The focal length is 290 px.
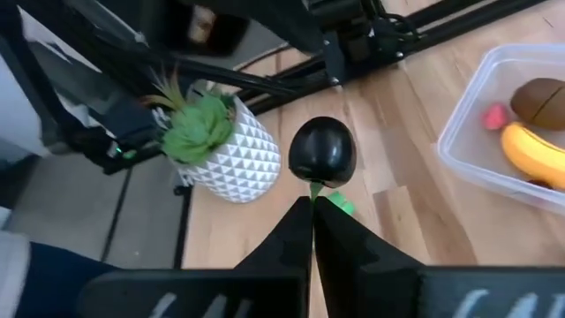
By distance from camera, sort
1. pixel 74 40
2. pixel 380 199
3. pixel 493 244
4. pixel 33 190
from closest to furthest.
1. pixel 493 244
2. pixel 380 199
3. pixel 74 40
4. pixel 33 190

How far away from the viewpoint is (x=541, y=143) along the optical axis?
28.4 centimetres

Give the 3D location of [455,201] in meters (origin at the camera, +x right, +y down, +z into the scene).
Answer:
(0.191, 0.049, 0.325)

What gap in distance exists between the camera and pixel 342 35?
1.436 feet

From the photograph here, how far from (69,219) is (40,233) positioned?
38.4 cm

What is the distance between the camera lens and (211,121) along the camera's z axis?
0.36 metres

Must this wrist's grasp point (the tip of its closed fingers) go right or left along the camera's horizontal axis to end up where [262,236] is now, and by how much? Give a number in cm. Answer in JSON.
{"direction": "left", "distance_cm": 4.8}

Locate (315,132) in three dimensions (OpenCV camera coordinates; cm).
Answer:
(1.0, -1.0, 10.9)

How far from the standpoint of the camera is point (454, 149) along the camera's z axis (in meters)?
0.31

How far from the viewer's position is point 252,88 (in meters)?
0.49

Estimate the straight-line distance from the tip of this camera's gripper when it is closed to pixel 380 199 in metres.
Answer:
0.28

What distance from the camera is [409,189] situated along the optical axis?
1.168ft

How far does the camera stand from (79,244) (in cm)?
214.1

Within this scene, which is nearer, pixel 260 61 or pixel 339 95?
pixel 339 95

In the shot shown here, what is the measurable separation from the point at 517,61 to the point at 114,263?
7.283 feet

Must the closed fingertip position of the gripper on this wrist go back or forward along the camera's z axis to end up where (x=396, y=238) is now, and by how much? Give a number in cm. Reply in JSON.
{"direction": "forward", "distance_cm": 22.6}

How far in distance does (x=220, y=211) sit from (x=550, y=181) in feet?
1.40

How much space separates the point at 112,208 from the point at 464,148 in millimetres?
2436

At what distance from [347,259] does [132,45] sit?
0.49m

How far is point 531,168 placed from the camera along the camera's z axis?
0.940 feet

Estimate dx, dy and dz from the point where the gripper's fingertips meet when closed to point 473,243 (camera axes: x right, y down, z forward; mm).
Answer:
(184, 70, 189)

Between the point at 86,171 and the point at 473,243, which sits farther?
the point at 86,171

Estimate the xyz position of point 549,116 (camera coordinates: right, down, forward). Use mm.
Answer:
(269, -44, 292)

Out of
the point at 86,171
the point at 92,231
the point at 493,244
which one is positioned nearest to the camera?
the point at 493,244

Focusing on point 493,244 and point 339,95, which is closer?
point 493,244

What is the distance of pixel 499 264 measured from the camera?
290 mm

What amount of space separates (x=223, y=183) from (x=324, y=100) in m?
0.23
